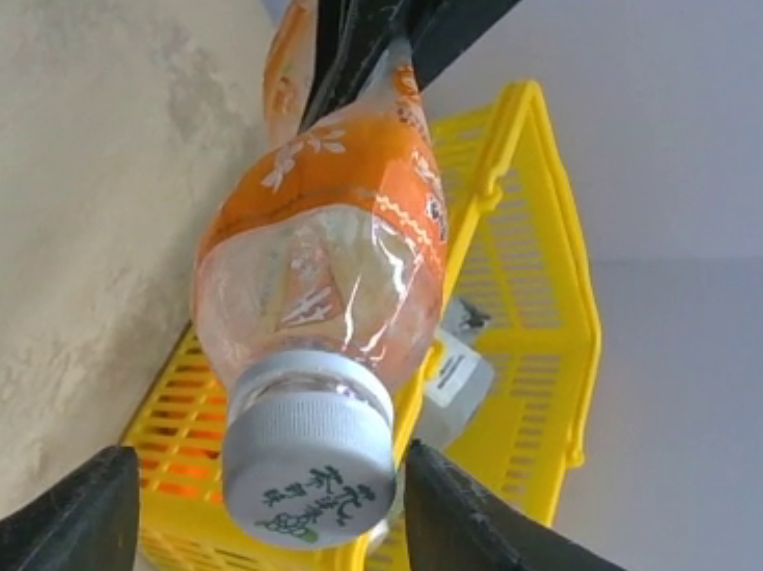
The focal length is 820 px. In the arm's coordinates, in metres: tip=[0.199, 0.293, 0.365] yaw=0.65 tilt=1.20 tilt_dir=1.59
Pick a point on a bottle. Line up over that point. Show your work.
Bottle: at (323, 254)
Where the gripper would land: (268, 463)
Offset right in the picture ≈ 0.013 m
Offset up in the picture ≈ 0.039 m
Picture right, in the arm's axes = (cos(yaw), sin(yaw)) = (cos(0.65), sin(0.65)) = (0.796, 0.605)
Picture up, in the arm's axes = (-sin(yaw), cos(yaw)) = (-0.605, 0.796)
Move = offset right × picture right + offset up × picture up = 0.013 × (0.796, 0.605) + 0.039 × (-0.605, 0.796) = (-0.013, 0.039) m
New position = tip + move = (0.199, 0.293) + (-0.013, 0.039) = (0.186, 0.332) m
Length of the move = √((-0.013)² + 0.039²) = 0.041 m
Lined up already (within 0.02 m)? 0.041 ≥ 0.02, so no
